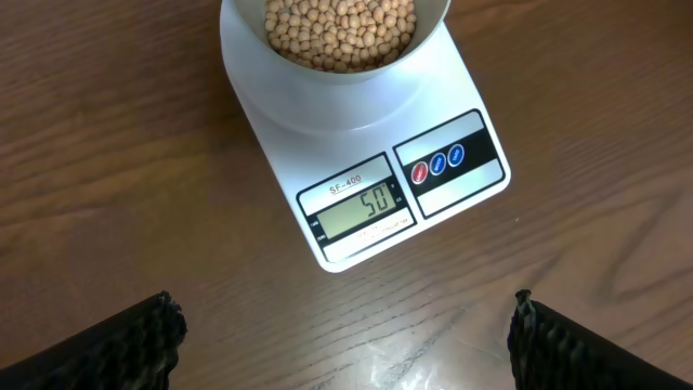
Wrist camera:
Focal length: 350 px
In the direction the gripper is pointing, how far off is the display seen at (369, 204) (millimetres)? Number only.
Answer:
143
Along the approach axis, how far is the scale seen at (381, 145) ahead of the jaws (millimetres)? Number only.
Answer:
159
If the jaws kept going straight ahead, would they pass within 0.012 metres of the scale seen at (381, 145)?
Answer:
nope
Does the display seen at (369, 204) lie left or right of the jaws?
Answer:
right
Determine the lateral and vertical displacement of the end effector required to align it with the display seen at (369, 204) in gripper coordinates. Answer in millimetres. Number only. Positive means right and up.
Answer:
(14, -39)
